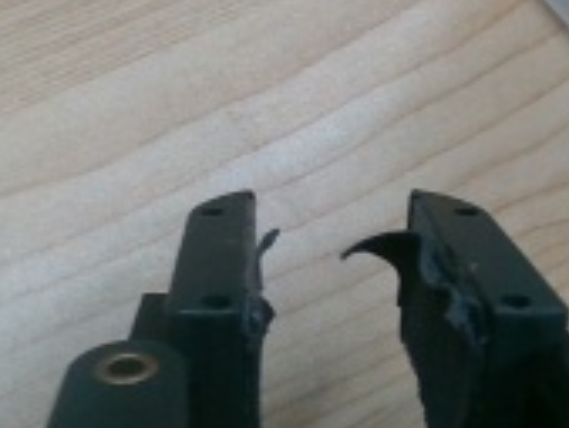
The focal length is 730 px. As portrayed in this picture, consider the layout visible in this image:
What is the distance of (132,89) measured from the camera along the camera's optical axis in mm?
150

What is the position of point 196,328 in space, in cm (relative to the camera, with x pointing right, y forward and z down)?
(-0.9, 7.8, 1.2)

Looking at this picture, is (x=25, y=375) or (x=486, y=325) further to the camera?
(x=25, y=375)

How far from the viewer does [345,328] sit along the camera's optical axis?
131 millimetres

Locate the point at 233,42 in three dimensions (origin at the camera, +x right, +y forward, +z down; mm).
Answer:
(-11, 157, -36)

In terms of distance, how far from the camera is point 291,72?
0.508 feet

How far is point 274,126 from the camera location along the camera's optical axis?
148 millimetres

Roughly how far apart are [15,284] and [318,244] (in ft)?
0.183

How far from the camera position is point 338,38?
160 millimetres

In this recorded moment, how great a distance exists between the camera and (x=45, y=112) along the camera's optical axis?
0.479ft

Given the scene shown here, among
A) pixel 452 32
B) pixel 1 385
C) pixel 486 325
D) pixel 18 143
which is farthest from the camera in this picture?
pixel 452 32

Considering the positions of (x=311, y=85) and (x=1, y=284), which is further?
(x=311, y=85)

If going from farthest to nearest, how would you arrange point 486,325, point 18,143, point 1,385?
1. point 18,143
2. point 1,385
3. point 486,325

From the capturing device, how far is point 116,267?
0.132 m

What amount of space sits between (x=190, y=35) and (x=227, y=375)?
0.320 ft

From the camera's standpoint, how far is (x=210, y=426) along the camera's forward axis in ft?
0.257

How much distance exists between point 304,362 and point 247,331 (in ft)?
0.162

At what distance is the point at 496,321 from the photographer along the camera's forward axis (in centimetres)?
7.8

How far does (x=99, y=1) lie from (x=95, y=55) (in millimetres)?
14

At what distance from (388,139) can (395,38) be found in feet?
0.085

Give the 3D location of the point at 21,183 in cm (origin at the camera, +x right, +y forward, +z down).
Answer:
(-5.0, 13.9, -0.6)

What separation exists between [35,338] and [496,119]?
0.330 feet

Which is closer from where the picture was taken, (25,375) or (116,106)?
(25,375)
